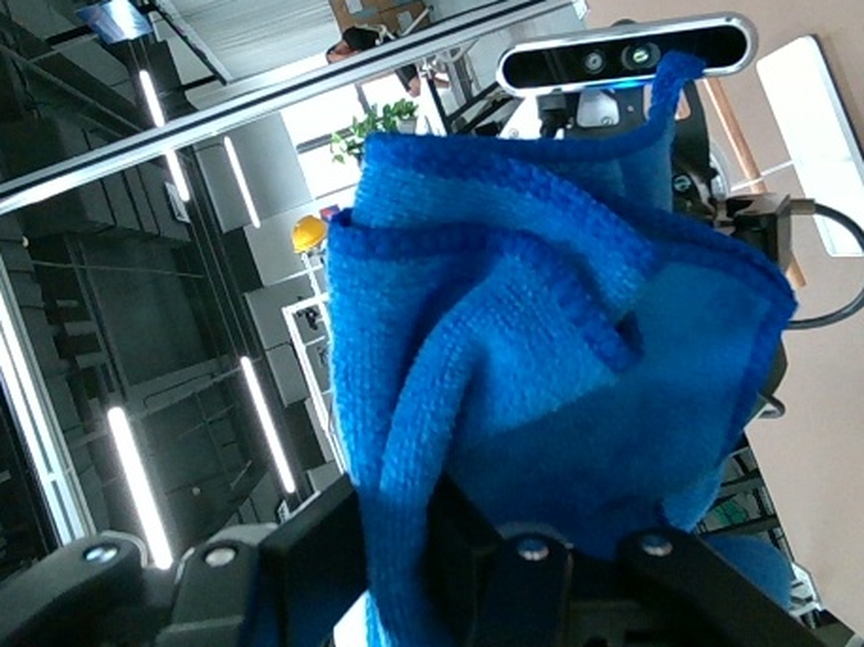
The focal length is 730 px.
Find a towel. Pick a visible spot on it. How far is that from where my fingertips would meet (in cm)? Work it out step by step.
Where the fingertips would meet: at (397, 491), depth ~ 16.4 cm
Towel: at (557, 344), depth ~ 12.4 cm
Ahead = object depth - fingertip depth = 12.4 - 16.4 = -4.0 cm
Right of the fingertips ~ 3.0 cm
Down from the fingertips ~ -4.0 cm
Straight-line distance = sqrt(ahead**2 + right**2 + down**2) = sqrt((-4.0)**2 + 3.0**2 + (-4.0)**2) = 6.4 cm
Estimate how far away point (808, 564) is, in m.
1.19
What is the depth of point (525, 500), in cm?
13.7
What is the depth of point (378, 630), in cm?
12.7
